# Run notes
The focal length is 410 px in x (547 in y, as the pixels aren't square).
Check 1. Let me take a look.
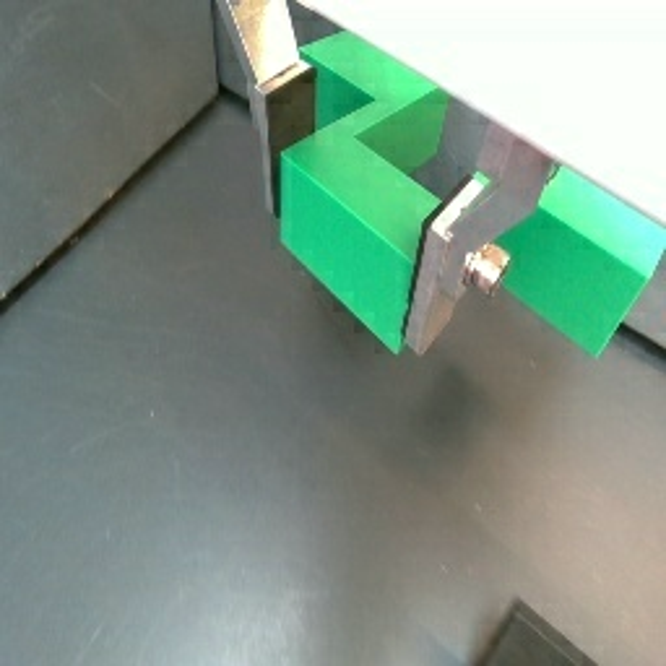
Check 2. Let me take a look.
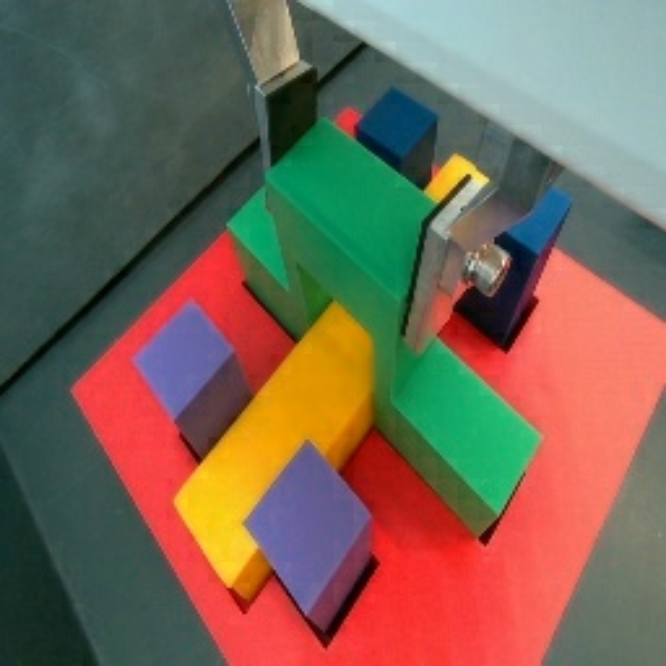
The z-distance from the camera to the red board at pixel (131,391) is 21.8 centimetres.
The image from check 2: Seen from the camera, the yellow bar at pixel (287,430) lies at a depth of 17.3 centimetres.
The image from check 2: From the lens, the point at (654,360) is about 19.9 centimetres away.
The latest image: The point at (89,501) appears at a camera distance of 25.2 centimetres.
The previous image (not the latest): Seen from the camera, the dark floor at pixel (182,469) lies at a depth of 19.5 centimetres.
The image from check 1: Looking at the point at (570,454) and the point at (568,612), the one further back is the point at (570,454).
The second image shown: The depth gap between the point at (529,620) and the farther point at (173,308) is 7.9 centimetres.
